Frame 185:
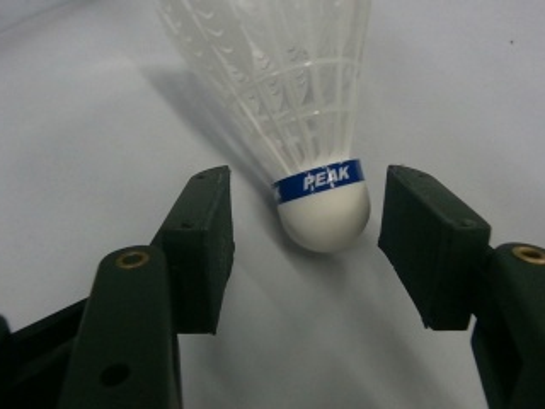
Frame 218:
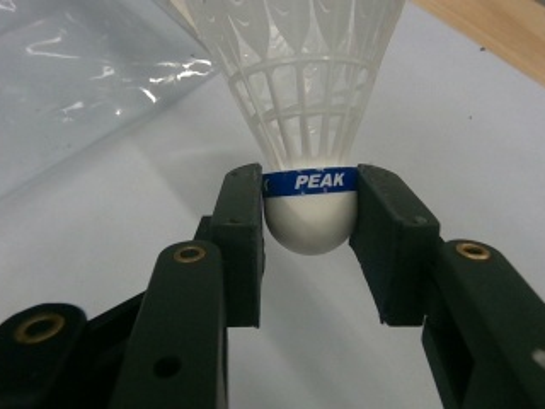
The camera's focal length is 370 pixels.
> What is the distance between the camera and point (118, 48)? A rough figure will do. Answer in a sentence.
Its depth is about 22 centimetres.
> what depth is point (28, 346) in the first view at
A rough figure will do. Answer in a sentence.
Point (28, 346) in the first view sits about 6 centimetres away.
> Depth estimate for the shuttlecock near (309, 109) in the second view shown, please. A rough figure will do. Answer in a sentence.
The camera is 10 centimetres from the shuttlecock near (309, 109) in the second view shown.
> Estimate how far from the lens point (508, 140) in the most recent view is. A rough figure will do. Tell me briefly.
19 centimetres from the camera.
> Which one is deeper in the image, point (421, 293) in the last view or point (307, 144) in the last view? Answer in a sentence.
It would be point (307, 144) in the last view.
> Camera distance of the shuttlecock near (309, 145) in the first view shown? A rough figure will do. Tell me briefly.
9 centimetres.
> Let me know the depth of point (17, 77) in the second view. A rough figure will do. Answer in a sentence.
The depth is 21 centimetres.
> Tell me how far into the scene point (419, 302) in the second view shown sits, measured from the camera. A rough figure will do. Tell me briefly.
Estimated at 8 centimetres.
